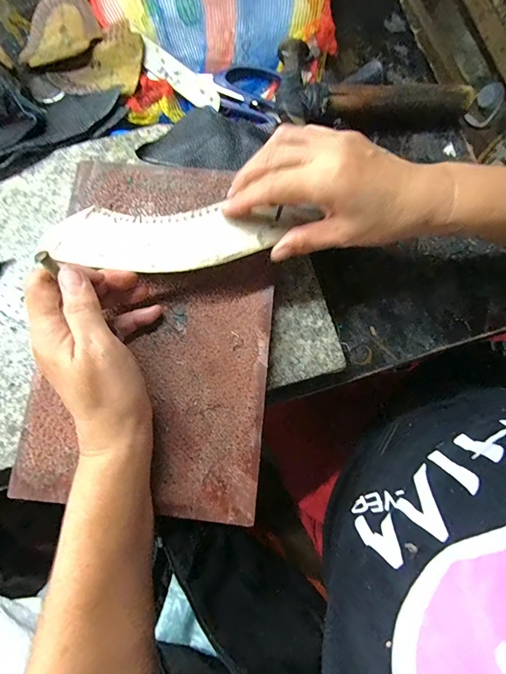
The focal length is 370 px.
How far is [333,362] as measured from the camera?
0.30 metres

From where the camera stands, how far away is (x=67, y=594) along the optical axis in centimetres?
20.7

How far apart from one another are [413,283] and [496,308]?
3.00 inches

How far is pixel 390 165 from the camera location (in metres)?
0.24

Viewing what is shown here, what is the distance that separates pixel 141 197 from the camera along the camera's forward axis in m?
0.31

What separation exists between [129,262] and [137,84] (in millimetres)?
213

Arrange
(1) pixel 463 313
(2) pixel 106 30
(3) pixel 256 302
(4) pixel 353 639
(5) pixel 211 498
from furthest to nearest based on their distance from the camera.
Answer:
(2) pixel 106 30 → (1) pixel 463 313 → (3) pixel 256 302 → (5) pixel 211 498 → (4) pixel 353 639

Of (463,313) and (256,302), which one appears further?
(463,313)

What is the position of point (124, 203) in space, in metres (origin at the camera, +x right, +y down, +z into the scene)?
(-0.109, -0.114, 0.312)

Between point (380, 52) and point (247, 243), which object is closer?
point (247, 243)

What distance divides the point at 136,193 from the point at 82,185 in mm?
47

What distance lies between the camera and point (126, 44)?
366 millimetres

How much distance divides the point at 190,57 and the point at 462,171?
0.29m

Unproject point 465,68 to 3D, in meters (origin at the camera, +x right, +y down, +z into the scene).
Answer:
(0.770, -0.976, 1.328)

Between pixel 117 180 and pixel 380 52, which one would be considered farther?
pixel 380 52

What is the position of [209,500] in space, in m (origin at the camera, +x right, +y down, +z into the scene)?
(-0.032, 0.118, 0.265)

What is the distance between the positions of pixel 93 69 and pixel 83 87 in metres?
0.02

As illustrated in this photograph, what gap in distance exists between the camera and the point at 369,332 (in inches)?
12.90

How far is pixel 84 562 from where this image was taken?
0.21 metres

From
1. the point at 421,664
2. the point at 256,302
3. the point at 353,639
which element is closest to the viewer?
the point at 421,664

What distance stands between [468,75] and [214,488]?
167.3cm

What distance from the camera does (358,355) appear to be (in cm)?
32.4

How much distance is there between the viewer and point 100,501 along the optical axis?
0.22m
